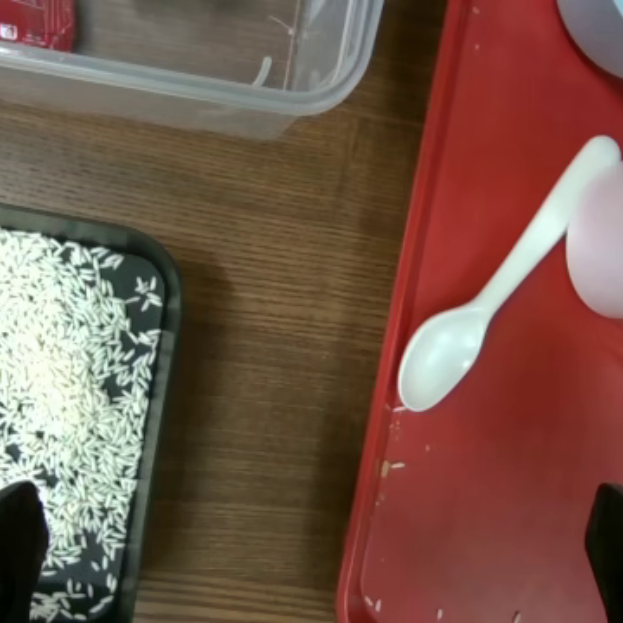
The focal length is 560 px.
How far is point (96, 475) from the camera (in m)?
0.242
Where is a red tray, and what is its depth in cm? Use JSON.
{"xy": [549, 426], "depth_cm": 28.3}
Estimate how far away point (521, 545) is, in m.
0.286
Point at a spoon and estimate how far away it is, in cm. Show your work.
Pixel: (445, 345)
Opposite edges: (403, 402), (602, 136)
Size in the image = √((602 − 403)² + (402 − 136)²) = 332 px
Real size ≈ 15.7 cm
Depth = focal length × real size ÷ size in the image = 560 × 15.7 ÷ 332 = 26.5 cm
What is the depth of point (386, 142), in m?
0.257
